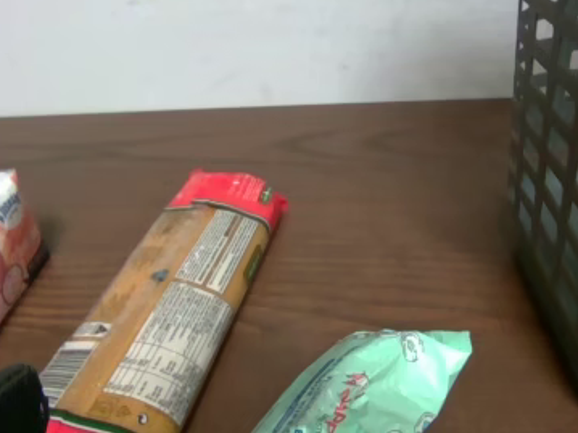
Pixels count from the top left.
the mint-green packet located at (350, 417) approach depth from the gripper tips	0.09 m.
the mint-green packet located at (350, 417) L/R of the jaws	Right.
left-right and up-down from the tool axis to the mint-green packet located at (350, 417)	Right 0.02 m, down 0.10 m.
